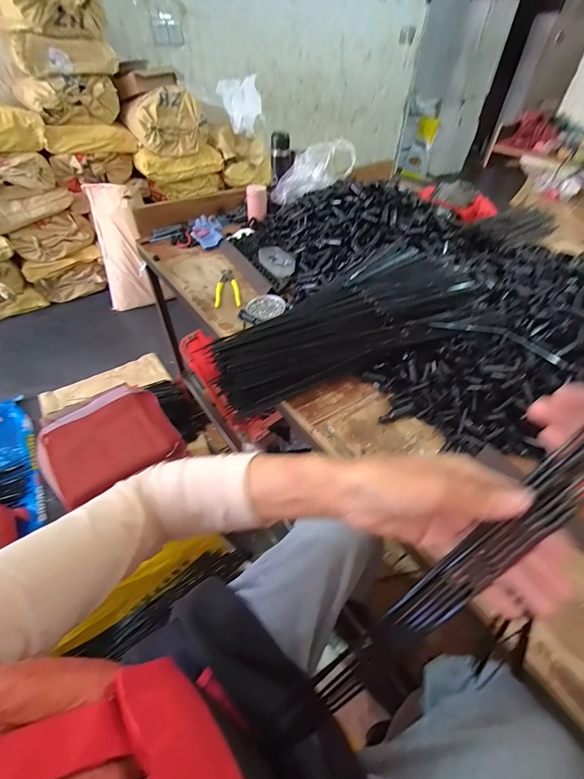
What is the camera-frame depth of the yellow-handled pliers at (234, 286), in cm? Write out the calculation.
Edges: (231, 271), (215, 308)
True size parallel to the image plane: about 10.3 cm
Size in pixels = sqrt((231 - 215)^2 + (308 - 271)^2) = 40 px
Focal length: about 340 px
Depth = focal length * true size / size in pixels = 340 * 10.3 / 40 = 87.6 cm
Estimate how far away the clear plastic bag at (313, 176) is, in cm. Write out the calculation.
Edges: (270, 192), (356, 153)
True size parallel to the image plane: about 29.8 cm
Size in pixels = sqrt((356 - 270)^2 + (192 - 153)^2) = 94 px
Depth = focal length * true size / size in pixels = 340 * 29.8 / 94 = 107.8 cm
